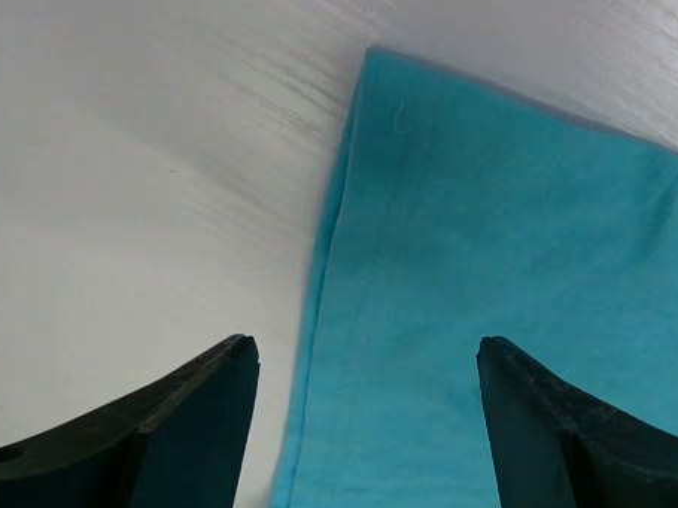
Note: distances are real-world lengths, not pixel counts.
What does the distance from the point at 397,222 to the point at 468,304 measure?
0.036 meters

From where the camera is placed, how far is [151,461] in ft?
0.290

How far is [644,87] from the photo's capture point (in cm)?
13.8

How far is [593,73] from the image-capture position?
140 millimetres

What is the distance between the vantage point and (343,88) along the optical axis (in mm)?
156

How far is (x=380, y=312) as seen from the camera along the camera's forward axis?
19.3 centimetres

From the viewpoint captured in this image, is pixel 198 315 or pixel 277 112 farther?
pixel 198 315

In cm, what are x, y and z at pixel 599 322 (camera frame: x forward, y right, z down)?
(17.5, 8.2, 2.1)

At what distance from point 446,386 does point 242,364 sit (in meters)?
0.091

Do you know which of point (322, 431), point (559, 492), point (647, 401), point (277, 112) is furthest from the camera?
point (322, 431)

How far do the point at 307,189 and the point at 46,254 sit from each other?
0.336ft

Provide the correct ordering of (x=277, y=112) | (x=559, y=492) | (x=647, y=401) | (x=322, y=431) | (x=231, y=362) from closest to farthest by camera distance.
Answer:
(x=559, y=492) < (x=231, y=362) < (x=277, y=112) < (x=647, y=401) < (x=322, y=431)

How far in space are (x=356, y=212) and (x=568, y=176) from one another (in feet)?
0.199

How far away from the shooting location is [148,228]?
0.196 meters

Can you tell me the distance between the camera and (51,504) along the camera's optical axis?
0.064 meters

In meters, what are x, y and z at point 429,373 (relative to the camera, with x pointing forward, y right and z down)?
(0.202, 0.032, 0.042)

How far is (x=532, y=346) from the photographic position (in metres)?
0.186

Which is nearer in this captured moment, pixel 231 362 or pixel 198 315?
pixel 231 362

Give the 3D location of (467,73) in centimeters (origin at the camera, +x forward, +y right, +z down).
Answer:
(14.7, 3.2, -4.5)

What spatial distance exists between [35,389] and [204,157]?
0.150 metres

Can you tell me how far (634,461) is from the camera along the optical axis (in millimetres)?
66

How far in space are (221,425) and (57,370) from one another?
15.5 cm

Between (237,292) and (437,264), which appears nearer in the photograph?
(437,264)
